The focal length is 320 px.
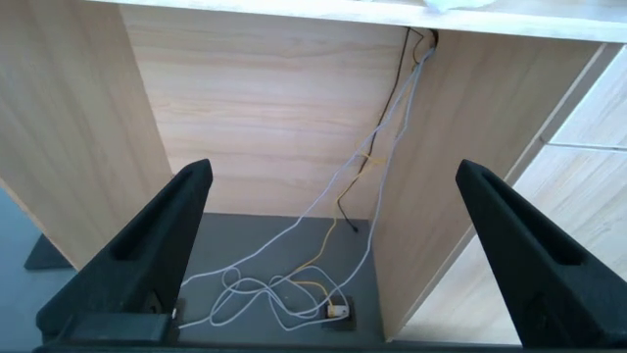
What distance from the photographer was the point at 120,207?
830mm

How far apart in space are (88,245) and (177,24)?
540 millimetres

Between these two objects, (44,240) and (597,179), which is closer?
(597,179)

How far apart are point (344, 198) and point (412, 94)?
1.529 ft

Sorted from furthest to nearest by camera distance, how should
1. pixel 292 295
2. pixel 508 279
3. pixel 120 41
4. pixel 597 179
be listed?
pixel 292 295 > pixel 120 41 > pixel 597 179 > pixel 508 279

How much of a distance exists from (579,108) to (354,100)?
0.59 meters

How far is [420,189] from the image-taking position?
821 mm

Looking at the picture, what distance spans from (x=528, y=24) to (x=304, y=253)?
983mm

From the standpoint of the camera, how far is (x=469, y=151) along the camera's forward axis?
61.1 cm

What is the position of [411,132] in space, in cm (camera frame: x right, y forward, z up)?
(26.9, 88.8, 14.6)

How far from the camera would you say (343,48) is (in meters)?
0.83

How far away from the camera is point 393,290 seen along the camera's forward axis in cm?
98.1

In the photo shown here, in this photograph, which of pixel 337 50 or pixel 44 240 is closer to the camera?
pixel 337 50

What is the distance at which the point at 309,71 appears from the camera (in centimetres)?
87.3

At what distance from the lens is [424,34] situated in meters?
0.78

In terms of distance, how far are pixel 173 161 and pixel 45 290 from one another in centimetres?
55.3

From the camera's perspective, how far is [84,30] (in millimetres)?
668

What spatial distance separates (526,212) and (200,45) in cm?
87.8

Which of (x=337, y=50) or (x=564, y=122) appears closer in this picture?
(x=564, y=122)

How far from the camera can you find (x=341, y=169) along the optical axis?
3.653ft

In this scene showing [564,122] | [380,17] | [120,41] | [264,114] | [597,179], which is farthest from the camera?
[264,114]

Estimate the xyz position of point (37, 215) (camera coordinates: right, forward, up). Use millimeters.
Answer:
(-475, 589, -46)

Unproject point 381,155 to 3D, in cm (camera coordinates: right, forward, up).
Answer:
(22.4, 105.9, 10.2)
